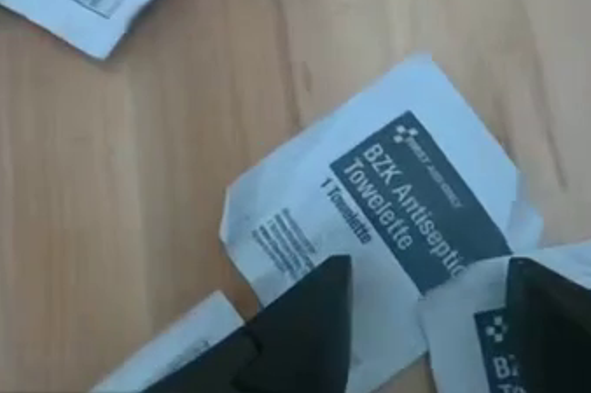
the dark label @ 420,206_width: 0.8 inches
length estimate for the dark label @ 420,206: 1.3 inches
lens-to-dark label @ 420,206 distance: 4.5 inches
